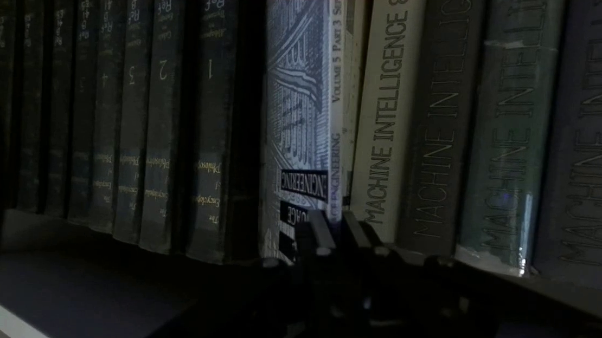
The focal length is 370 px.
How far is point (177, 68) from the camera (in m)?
0.306
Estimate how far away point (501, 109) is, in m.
0.236
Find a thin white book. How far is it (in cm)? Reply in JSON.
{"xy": [389, 118], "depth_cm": 28.6}
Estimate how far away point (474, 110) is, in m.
0.252
